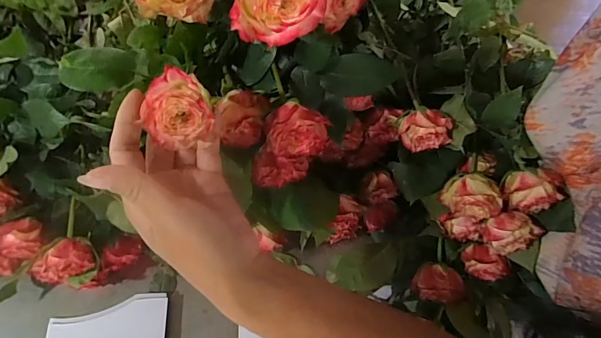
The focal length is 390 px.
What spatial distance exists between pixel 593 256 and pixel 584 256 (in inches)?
0.47

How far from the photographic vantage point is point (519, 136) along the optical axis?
0.367 m

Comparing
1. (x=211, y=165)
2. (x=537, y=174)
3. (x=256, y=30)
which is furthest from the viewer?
(x=537, y=174)

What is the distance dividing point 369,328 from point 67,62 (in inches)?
10.84

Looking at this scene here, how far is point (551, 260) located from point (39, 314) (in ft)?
1.649

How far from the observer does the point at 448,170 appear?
39.5 centimetres

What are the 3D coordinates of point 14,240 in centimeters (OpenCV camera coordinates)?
(-26.4, 6.6, 35.9)

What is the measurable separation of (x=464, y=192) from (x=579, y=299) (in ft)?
0.374

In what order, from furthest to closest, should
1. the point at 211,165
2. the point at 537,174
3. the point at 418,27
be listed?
the point at 418,27, the point at 537,174, the point at 211,165

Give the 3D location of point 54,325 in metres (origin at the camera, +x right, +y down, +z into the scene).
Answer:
(-0.244, 0.154, 0.384)

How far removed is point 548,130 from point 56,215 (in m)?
0.458

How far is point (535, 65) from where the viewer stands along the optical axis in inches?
18.02

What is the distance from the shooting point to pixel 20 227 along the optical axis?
1.184ft

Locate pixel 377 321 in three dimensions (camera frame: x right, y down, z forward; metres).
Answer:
(0.052, 0.102, 0.261)

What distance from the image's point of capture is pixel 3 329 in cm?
38.4

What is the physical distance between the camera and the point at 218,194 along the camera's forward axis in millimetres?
264

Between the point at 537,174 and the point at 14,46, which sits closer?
the point at 537,174

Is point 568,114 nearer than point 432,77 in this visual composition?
Yes

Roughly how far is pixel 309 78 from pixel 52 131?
26.5 cm

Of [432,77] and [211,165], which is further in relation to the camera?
[432,77]

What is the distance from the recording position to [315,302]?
0.253 metres

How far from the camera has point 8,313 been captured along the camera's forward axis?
38.8 centimetres

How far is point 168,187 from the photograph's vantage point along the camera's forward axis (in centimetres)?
25.1
